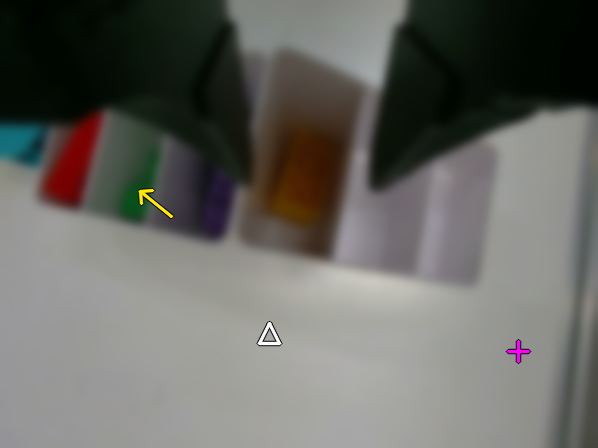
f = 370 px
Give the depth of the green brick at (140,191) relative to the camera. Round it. 0.25 m
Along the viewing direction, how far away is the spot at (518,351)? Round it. 0.29 m
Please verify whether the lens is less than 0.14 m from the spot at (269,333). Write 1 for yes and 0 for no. 0
